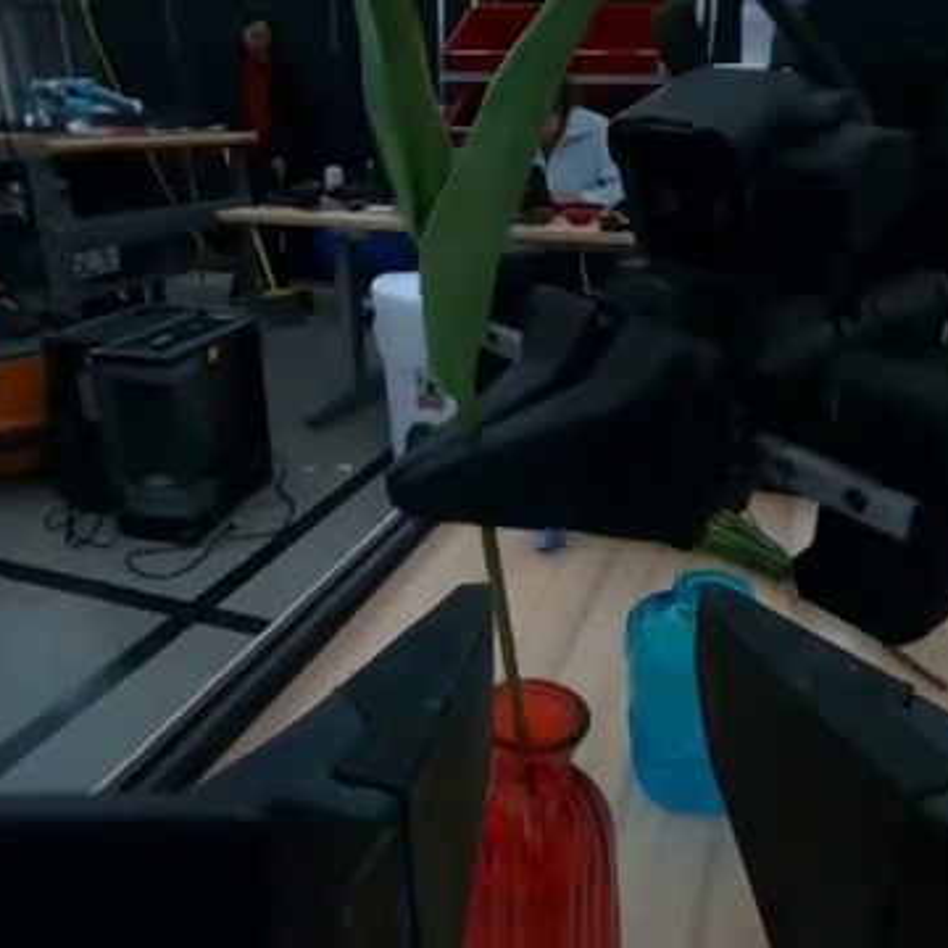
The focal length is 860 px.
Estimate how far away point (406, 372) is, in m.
2.552
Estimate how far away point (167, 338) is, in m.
2.213
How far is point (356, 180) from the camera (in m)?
3.199
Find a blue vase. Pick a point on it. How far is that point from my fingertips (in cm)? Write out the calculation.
Where the fingertips would meet: pixel (608, 630), depth ≈ 11.0 cm
Blue vase: pixel (667, 728), depth ≈ 36.0 cm
Forward = object depth − fingertip depth = 36.0 − 11.0 = 25.0 cm
Right of the fingertips ≈ 4.8 cm
Down from the fingertips ≈ 8.5 cm
Distance = √(forward² + right² + down²) = √(25.0² + 4.8² + 8.5²) = 26.8 cm
